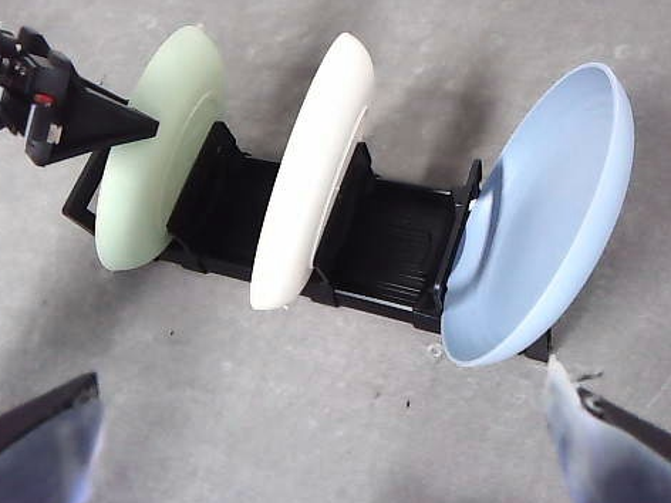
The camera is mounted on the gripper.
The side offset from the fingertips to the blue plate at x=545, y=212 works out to 5 inches to the right.
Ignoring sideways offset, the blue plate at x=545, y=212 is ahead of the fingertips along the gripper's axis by 11 inches.
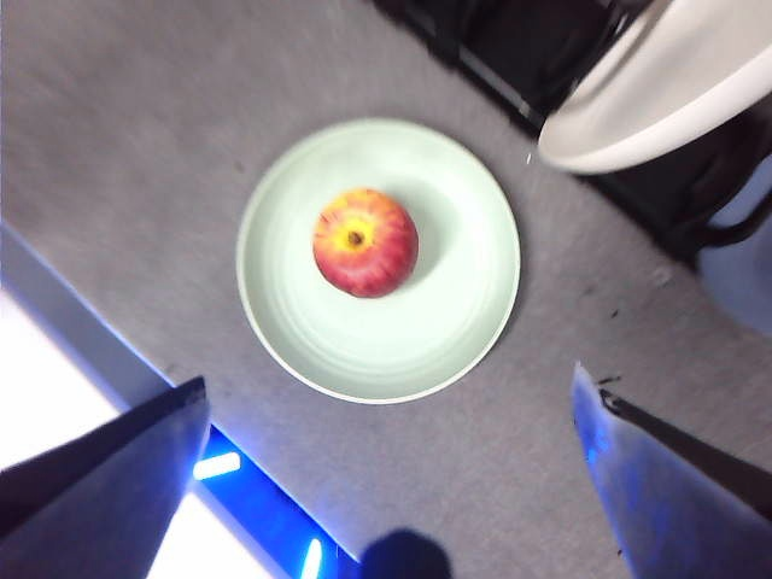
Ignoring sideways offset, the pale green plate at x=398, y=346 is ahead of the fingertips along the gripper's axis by 9 inches.
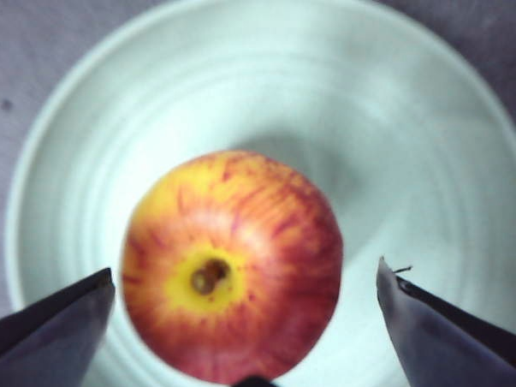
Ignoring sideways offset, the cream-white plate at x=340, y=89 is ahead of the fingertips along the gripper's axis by 2 inches.
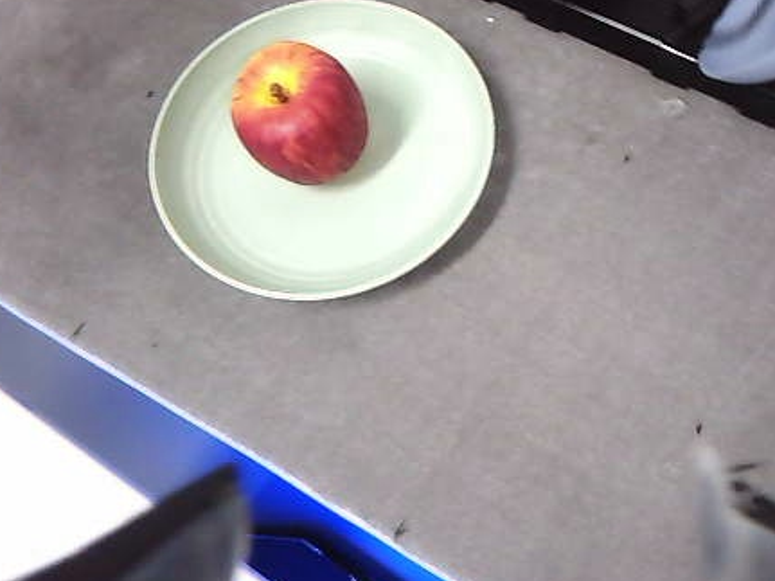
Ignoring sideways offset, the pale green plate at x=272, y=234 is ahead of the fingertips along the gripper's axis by 14 inches.
